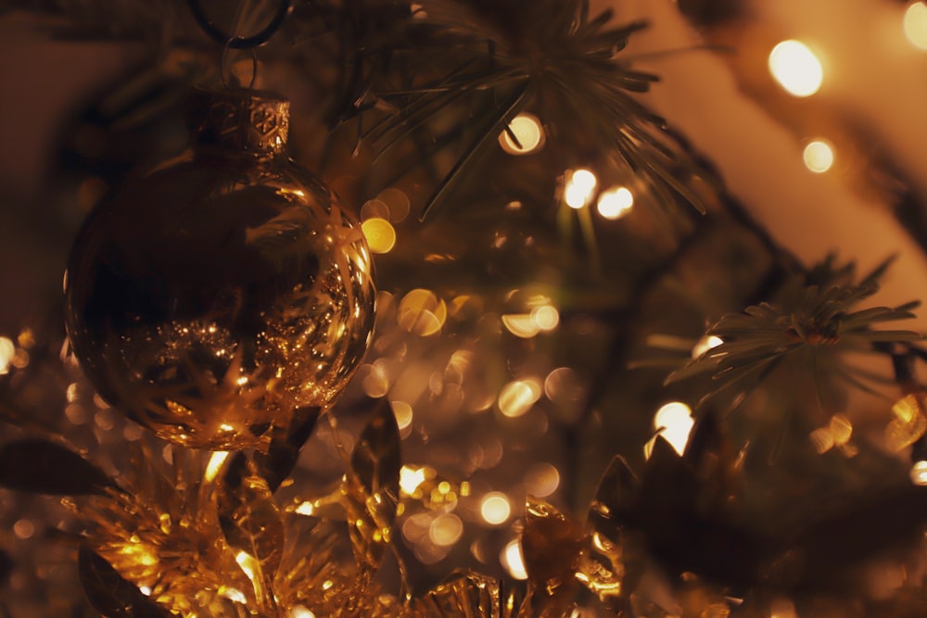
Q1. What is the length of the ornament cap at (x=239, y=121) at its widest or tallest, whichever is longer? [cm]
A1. 2.0 cm

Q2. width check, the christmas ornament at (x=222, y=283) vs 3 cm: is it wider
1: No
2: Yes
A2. 2

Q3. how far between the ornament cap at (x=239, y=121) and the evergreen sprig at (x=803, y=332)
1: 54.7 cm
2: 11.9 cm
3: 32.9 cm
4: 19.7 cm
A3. 2

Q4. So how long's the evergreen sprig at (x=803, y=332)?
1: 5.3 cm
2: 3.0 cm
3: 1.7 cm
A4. 1

